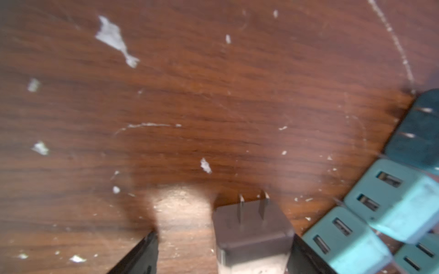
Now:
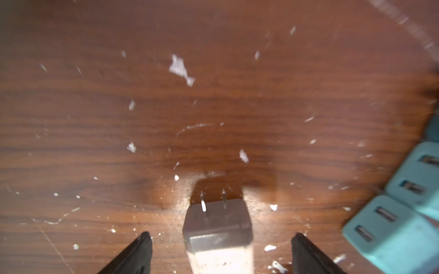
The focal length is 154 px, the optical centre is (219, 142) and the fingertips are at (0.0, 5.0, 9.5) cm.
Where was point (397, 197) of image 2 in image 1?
[353, 210]
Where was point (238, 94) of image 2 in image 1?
[201, 88]
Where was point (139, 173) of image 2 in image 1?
[59, 183]
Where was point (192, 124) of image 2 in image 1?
[136, 122]
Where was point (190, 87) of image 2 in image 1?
[131, 69]
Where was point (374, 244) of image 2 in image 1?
[329, 256]
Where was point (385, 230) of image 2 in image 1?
[340, 243]
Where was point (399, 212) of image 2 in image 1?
[354, 225]
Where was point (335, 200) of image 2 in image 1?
[298, 211]
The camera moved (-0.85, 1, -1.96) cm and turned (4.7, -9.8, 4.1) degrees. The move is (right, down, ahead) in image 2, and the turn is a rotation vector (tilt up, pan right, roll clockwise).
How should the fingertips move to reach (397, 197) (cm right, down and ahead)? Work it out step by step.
In image 1: (353, 210)
Lens distortion: small
Corrected for the turn = (353, 210) rotated by (-4.7, 9.8, -4.1) degrees = (423, 228)
Parallax in y = 228 - 197 = 31 px
Pixels from centre = 228 - 142 = 86 px
Depth = (focal length · move down - pixels from centre · move ahead) / parallax = (154 · 1 - 86 · (-1.96)) / 31 = (154 - (-168.56)) / 31 = 322.56 / 31 = 10.4 cm
Right of the camera ≈ 12.1 cm
Down from the camera ≈ 3.5 cm
From the fingertips = (right, down, depth) - fingertips = (12.1, 3.5, 10.4) - (0.0, 5.0, 9.5) = (12.1, -1.5, 0.9) cm
Would closing now pinch that exact spot? no
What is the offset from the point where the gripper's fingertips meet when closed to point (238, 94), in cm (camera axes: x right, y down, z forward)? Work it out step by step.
In image 1: (201, 88)
Lens distortion: small
Corrected for the turn = (201, 88) rotated by (-4.7, 9.8, -4.1) degrees = (224, 103)
Parallax in x = 224 - 238 = -14 px
Pixels from centre = 224 - 219 = 5 px
Depth = (focal length · move right - pixels from centre · move ahead) / parallax = (154 · (-0.85) - 5 · (-1.96)) / (-14) = (-130.9 - (-9.8)) / (-14) = -121.1 / (-14) = 8.7 cm
Right of the camera ≈ 1.1 cm
Down from the camera ≈ -2.5 cm
From the fingertips = (right, down, depth) - fingertips = (1.1, -2.5, 8.7) - (0.0, 5.0, 9.5) = (1.1, -7.5, -0.8) cm
Would closing now pinch that exact spot? no
